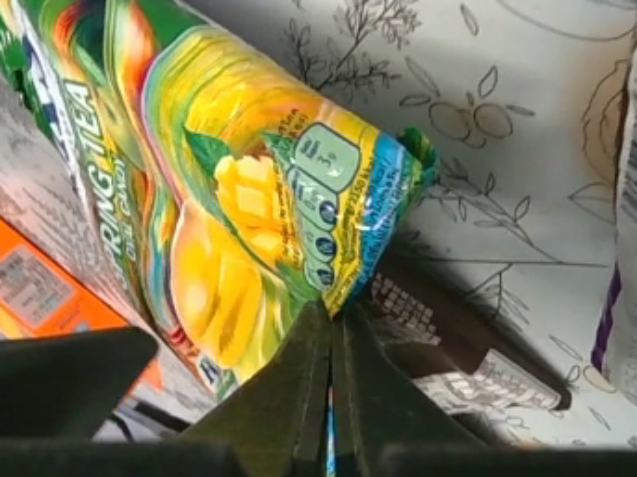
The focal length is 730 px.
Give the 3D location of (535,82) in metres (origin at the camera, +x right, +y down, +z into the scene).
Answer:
(0.038, -0.027, 0.126)

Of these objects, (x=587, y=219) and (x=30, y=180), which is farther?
(x=30, y=180)

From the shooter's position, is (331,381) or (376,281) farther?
(376,281)

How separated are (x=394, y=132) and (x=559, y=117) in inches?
1.63

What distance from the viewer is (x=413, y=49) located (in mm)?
139

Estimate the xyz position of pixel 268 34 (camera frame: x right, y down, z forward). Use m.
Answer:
(-0.011, -0.046, 0.164)

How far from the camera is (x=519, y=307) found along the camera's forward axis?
6.90 inches

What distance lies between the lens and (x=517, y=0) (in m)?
0.12

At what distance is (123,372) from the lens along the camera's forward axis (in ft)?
0.83

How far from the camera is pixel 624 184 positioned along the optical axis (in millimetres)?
106

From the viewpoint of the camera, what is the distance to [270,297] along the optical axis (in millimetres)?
161

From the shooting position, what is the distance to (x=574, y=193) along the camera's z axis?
138 millimetres

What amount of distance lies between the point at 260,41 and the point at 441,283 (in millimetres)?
76

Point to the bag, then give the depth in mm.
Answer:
(175, 160), 154 mm

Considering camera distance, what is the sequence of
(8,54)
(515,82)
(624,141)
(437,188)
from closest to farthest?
(624,141) → (515,82) → (437,188) → (8,54)

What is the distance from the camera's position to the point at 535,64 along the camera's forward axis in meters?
0.12

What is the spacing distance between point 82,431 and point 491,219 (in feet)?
0.57

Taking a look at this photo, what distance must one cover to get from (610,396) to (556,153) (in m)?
0.07
